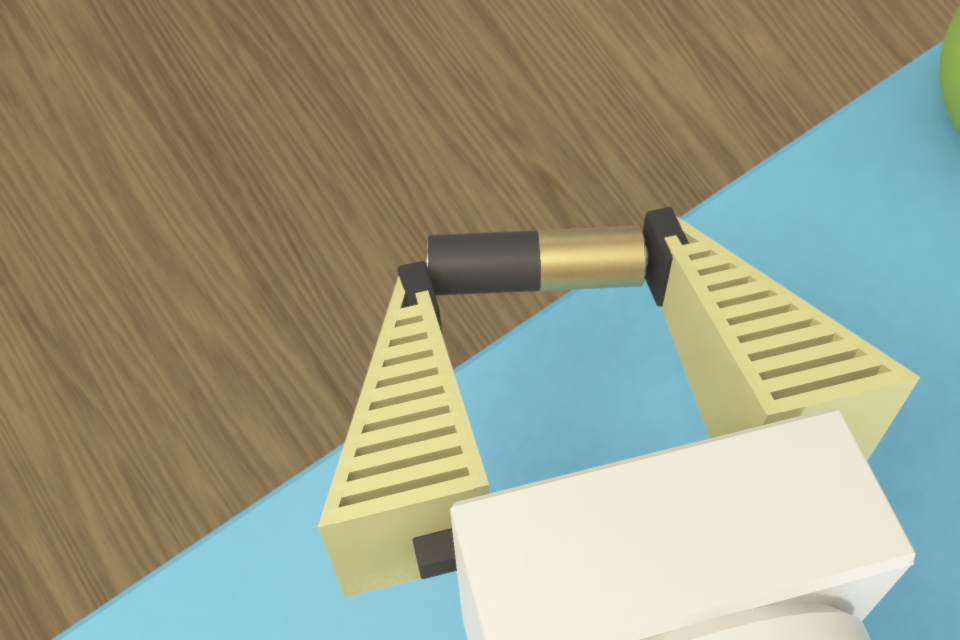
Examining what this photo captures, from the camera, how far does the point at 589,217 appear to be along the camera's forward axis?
49.25 inches

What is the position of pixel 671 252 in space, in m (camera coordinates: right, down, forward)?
(0.043, -0.015, 0.229)

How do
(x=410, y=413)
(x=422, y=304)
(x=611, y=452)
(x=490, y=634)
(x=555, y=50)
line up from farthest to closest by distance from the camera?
1. (x=555, y=50)
2. (x=611, y=452)
3. (x=422, y=304)
4. (x=410, y=413)
5. (x=490, y=634)

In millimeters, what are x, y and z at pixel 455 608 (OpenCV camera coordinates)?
(-8, 96, 340)

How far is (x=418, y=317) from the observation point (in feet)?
0.724

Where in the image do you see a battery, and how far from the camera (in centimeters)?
[537,260], 23.4 centimeters

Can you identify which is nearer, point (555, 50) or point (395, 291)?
point (395, 291)

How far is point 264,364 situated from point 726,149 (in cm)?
62.0

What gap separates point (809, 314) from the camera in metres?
0.213

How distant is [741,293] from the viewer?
21.8 centimetres

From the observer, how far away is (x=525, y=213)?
49.38 inches

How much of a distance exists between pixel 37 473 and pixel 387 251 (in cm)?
48.3

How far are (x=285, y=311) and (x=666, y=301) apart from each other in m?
1.030

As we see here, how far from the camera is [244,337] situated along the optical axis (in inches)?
48.29

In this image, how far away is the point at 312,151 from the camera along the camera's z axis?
128.0 cm

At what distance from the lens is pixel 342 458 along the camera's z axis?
19.5 centimetres

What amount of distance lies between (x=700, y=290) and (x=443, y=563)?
0.259 feet

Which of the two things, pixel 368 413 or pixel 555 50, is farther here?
pixel 555 50
